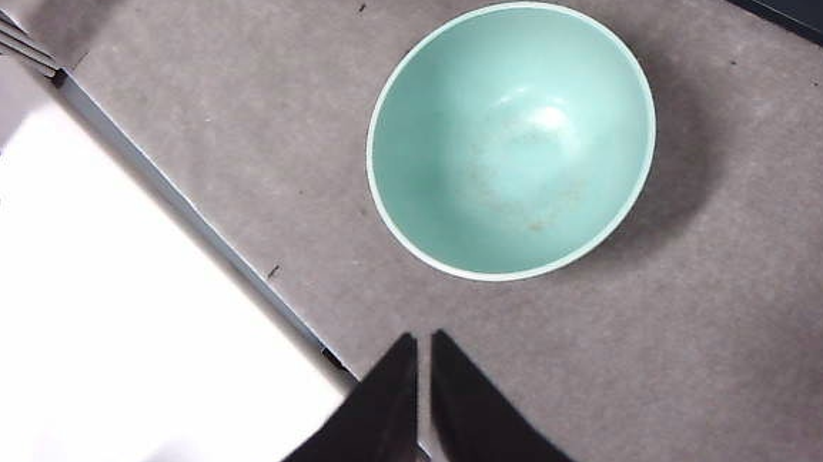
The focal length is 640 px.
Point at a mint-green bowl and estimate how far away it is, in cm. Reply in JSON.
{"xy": [512, 129], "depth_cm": 31.6}
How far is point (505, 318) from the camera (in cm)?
29.9
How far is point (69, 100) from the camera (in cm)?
43.7
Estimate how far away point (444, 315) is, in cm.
30.9
